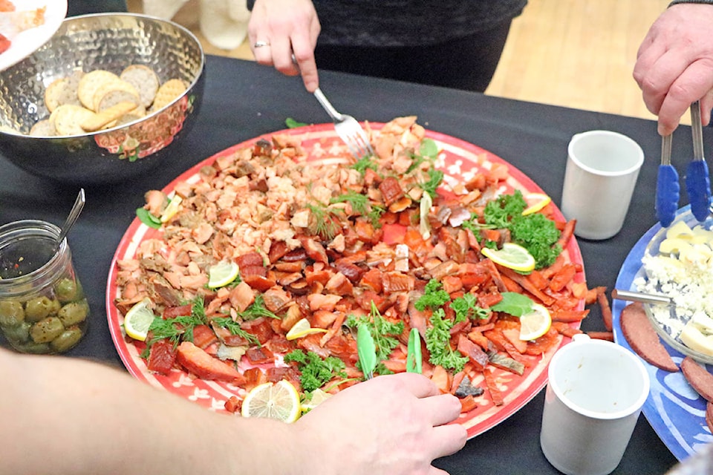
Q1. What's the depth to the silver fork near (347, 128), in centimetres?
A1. 116.1 cm

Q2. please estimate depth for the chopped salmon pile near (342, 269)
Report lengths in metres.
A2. 1.047 m

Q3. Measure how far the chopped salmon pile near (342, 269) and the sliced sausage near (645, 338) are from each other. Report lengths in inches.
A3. 11.5 in

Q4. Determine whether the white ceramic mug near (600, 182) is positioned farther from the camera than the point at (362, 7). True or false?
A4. false

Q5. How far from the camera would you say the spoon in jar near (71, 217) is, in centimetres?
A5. 98.6 cm

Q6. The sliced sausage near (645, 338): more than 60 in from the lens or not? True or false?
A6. false

